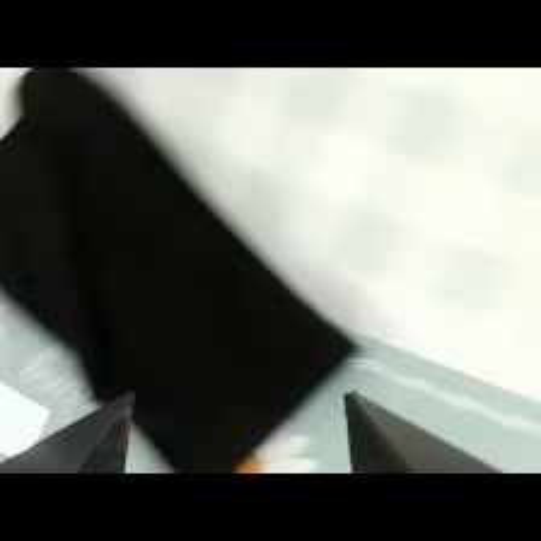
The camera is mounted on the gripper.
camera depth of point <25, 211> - 482 mm.
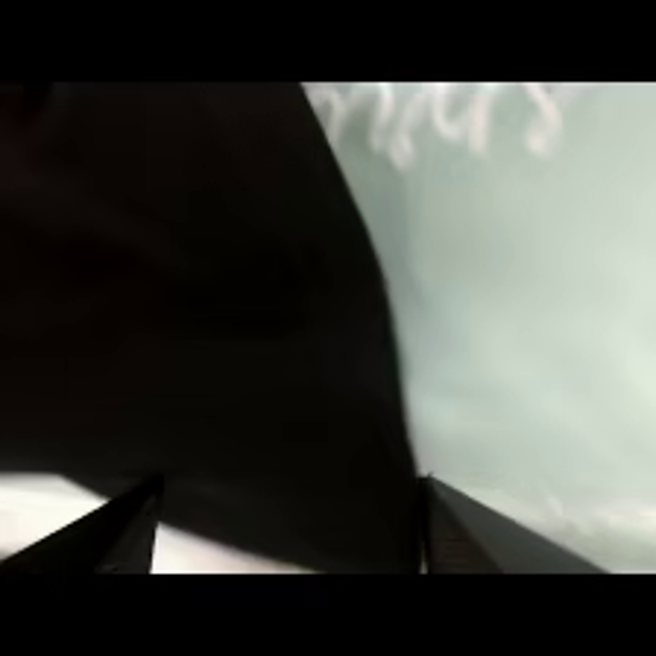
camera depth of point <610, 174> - 137 mm.
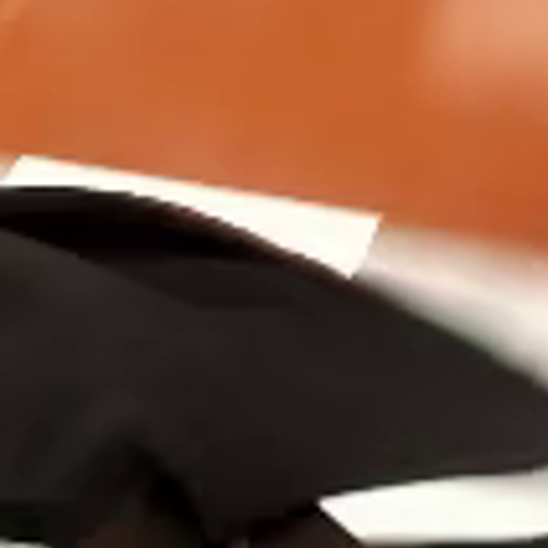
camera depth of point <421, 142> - 750 mm.
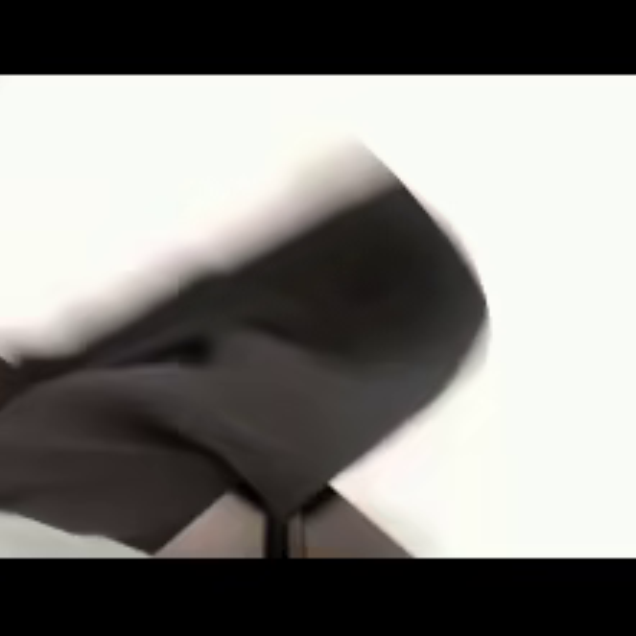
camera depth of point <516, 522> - 381 mm.
